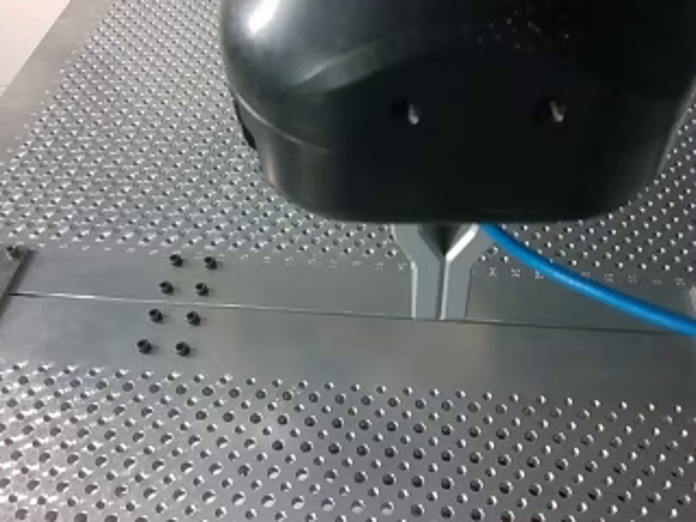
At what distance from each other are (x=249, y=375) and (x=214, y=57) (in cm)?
44.4

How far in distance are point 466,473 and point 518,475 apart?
0.04 metres

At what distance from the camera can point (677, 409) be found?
0.48m

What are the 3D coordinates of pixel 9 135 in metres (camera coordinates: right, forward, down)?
(-0.347, 0.711, -0.128)

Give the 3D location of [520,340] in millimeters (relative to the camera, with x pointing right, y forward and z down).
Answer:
(139, 521, 64)

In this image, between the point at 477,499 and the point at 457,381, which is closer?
the point at 477,499

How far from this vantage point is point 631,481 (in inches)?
17.37

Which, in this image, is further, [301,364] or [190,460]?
[301,364]

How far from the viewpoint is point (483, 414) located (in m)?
0.48

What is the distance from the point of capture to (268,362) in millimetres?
516

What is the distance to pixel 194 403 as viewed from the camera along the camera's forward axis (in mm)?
499

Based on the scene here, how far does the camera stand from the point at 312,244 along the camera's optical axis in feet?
1.96

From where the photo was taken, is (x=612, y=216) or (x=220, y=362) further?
(x=612, y=216)

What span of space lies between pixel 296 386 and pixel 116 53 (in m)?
0.51

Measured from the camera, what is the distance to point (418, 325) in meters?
0.53

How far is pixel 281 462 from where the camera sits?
46.1 centimetres

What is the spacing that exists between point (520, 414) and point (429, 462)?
0.08m

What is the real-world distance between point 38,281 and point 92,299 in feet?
0.18

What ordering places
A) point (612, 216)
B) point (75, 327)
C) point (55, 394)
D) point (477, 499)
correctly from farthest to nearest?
1. point (612, 216)
2. point (75, 327)
3. point (55, 394)
4. point (477, 499)

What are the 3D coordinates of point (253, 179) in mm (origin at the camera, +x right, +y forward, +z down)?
(-92, 659, -80)

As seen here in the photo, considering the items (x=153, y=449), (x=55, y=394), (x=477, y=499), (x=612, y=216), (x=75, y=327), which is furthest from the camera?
(x=612, y=216)

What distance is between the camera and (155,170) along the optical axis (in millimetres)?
669

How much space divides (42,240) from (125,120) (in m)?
0.18
